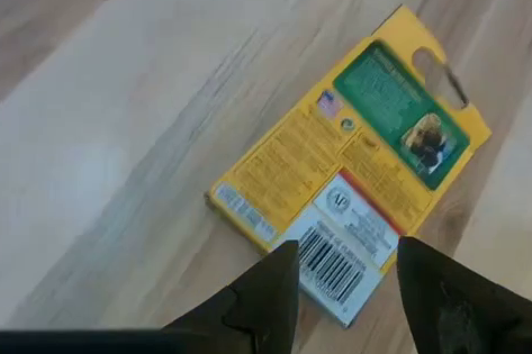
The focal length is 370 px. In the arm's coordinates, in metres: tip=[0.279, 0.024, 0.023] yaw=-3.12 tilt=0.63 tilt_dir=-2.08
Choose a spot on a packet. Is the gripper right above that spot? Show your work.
Packet: at (350, 185)
Where the gripper would land: (321, 254)
Error right in the picture ≈ 0.012 m
Error up in the picture ≈ 0.026 m
Picture right, in the arm's axes = (cos(yaw), sin(yaw)) = (cos(-3.12), sin(-3.12)) = (-1.000, -0.022)
Picture up, in the arm's axes = (-sin(yaw), cos(yaw)) = (0.022, -1.000)
Move = error right × picture right + error up × picture up = 0.012 × (-1.000, -0.022) + 0.026 × (0.022, -1.000) = (-0.011, -0.026) m
New position = tip + move = (0.279, 0.024) + (-0.011, -0.026) = (0.268, -0.002) m
Length of the move = √((-0.011)² + (-0.026)²) = 0.028 m
Lined up (within 0.02 m)? 0.028 ≥ 0.02, so no
